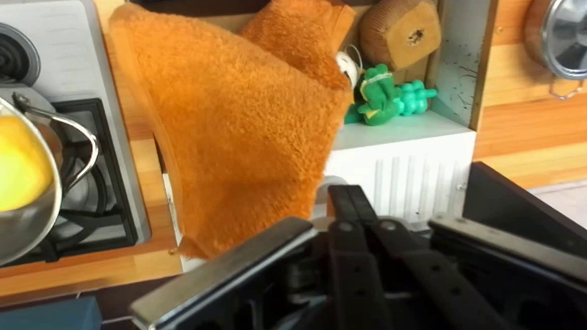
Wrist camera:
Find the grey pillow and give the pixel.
No grey pillow visible

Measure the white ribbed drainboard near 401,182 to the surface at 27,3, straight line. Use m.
0.353 m

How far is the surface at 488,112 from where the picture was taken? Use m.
0.383 m

